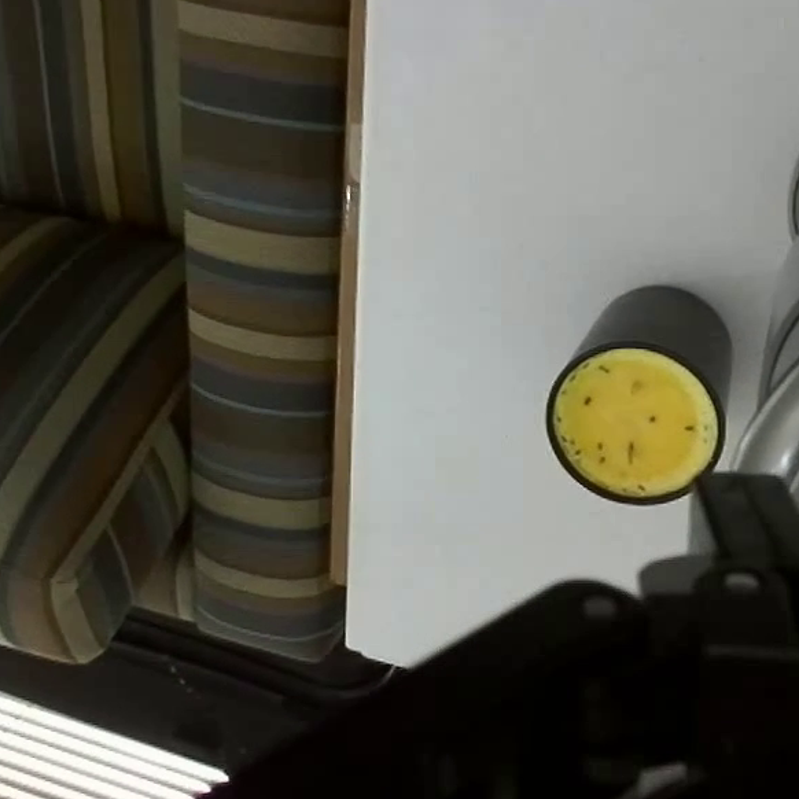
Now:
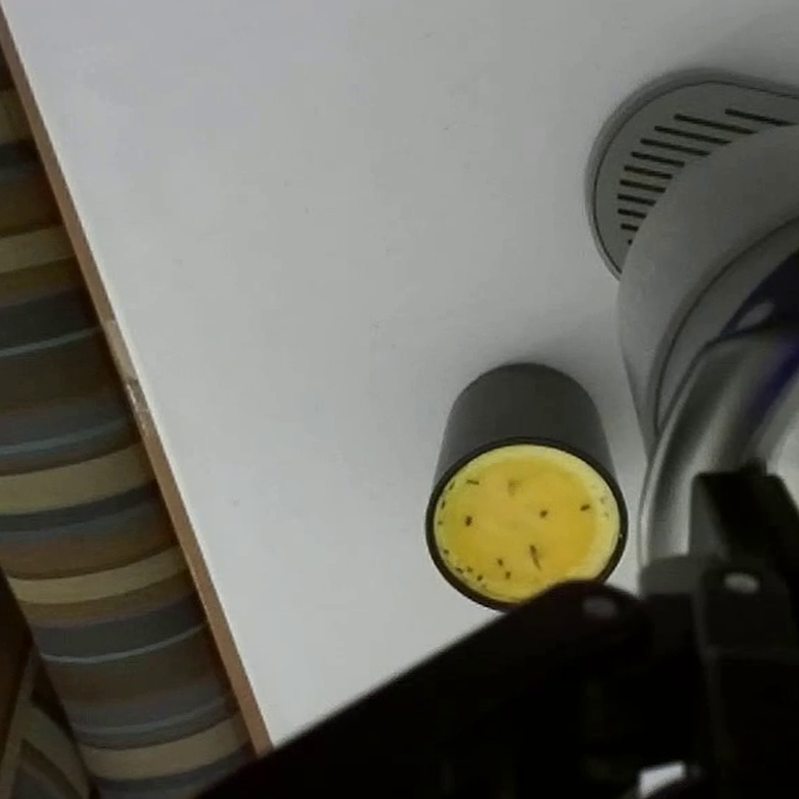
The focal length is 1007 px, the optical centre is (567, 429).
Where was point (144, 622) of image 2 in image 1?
[285, 390]
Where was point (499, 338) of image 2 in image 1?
[672, 261]
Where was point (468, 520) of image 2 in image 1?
[587, 401]
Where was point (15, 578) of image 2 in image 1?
[194, 311]
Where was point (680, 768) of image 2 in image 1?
moved
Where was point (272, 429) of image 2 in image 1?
[452, 265]
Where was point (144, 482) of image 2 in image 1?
[329, 272]
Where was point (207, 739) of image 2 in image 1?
[296, 508]
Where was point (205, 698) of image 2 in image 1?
[307, 473]
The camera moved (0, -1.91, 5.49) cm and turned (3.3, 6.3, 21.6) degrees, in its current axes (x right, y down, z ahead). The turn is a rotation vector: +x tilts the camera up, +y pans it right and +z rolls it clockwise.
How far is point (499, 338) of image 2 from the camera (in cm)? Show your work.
Match in image 1: (672, 261)
Lens distortion: small
Without the rotation = (672, 261) rotated by (-3.3, -6.3, -21.6) degrees = (505, 313)
Parallax in y = 313 - 338 = -25 px
Pixels from centre = 313 - 429 = -116 px
Depth = (focal length × move down - pixels from centre × move ahead) / parallax = (1007 × (-1.91) - (-116) × 5.49) / (-25) = (-1923.37 - (-636.84)) / (-25) = -1286.53 / (-25) = 51.5 cm
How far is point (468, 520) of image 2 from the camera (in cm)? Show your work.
Match in image 1: (587, 401)
Lens distortion: small
Without the rotation = (587, 401) rotated by (-3.3, -6.3, -21.6) degrees = (478, 473)
Parallax in y = 473 - 520 = -47 px
Pixels from centre = 473 - 429 = 44 px
Depth = (focal length × move down - pixels from centre × move ahead) / parallax = (1007 × (-1.91) - 44 × 5.49) / (-47) = (-1923.37 - 241.56) / (-47) = -2164.93 / (-47) = 46.1 cm
